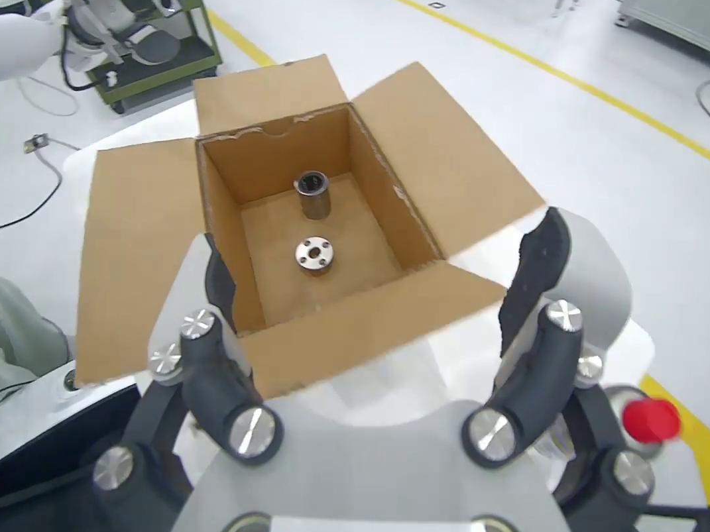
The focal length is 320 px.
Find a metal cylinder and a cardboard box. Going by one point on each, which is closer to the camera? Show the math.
Metal cylinder: pixel (312, 185), depth ≈ 52.7 cm
Cardboard box: pixel (421, 185), depth ≈ 38.3 cm
Comparison: 38.3 < 52.7
Closer: cardboard box
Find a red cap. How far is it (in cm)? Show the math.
Location: (648, 419)
Opposite edges: (651, 398), (651, 442)
Apparent size = 442 − 398 = 44 px
True size ≈ 3.3 cm
Depth = focal length × true size / apparent size = 320 × 3.3 / 44 = 24.0 cm
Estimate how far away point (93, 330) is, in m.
0.275
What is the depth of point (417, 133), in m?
0.418
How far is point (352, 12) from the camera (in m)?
2.557
